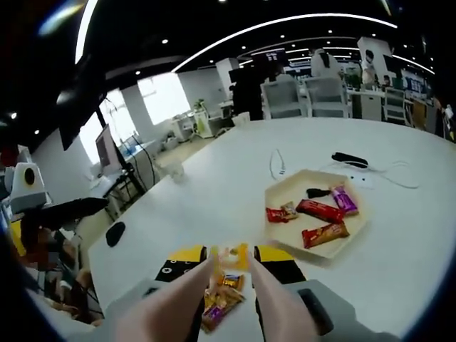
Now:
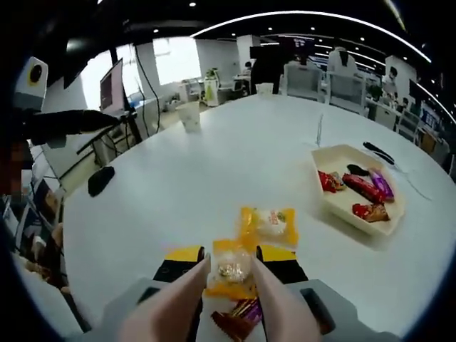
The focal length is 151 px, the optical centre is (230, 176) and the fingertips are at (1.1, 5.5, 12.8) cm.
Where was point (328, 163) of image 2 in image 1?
[286, 193]
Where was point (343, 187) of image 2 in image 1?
[296, 215]
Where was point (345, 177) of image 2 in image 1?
[300, 205]
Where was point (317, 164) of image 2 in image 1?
[267, 202]
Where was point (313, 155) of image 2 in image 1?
[266, 194]
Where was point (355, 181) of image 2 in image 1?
[309, 207]
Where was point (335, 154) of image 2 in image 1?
[293, 182]
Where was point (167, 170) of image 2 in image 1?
[162, 222]
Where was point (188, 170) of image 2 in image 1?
[176, 221]
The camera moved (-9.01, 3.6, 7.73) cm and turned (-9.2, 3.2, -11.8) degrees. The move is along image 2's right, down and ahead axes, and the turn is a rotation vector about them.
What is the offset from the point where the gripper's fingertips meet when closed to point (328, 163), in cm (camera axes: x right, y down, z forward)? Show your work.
Match in image 1: (286, 193)
Lens distortion: too large to triangulate
Depth ≈ 24.7 cm
Right of the camera ≈ 19.1 cm
Down from the camera ≈ -2.6 cm
Offset = (right, down, depth) - fingertips = (19.1, -2.6, 24.7) - (1.1, 5.5, 12.8) = (18.0, -8.1, 11.9) cm
Between the fingers? no
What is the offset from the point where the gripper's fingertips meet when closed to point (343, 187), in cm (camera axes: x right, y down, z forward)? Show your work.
Match in image 1: (296, 215)
Lens distortion: too large to triangulate
Depth ≈ 19.6 cm
Right of the camera ≈ 18.6 cm
Down from the camera ≈ 1.8 cm
Offset = (right, down, depth) - fingertips = (18.6, 1.8, 19.6) - (1.1, 5.5, 12.8) = (17.5, -3.7, 6.8) cm
Between the fingers? no
